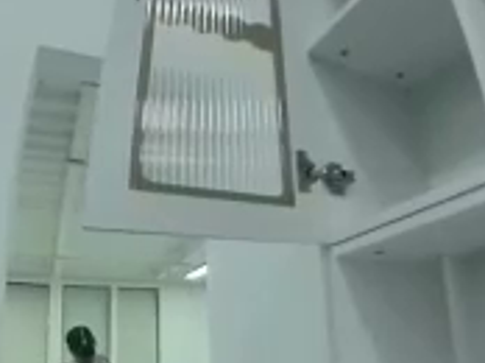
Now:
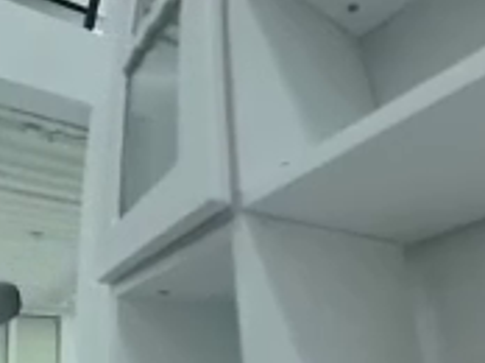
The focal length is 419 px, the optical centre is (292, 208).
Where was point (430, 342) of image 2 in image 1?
out of view
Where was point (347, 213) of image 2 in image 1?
out of view
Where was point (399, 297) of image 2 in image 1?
out of view
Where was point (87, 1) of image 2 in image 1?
out of view
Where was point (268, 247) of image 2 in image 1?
out of view
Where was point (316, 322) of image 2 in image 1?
out of view
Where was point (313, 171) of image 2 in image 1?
out of view
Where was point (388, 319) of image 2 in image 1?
out of view
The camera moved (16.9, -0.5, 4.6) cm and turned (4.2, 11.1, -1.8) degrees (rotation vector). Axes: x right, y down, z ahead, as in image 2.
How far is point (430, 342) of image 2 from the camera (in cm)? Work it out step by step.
Match in image 1: out of view, so can't triangulate
Depth ≈ 43.7 cm
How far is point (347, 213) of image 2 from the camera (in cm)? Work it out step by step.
Match in image 1: out of view, so can't triangulate
Depth ≈ 35.9 cm
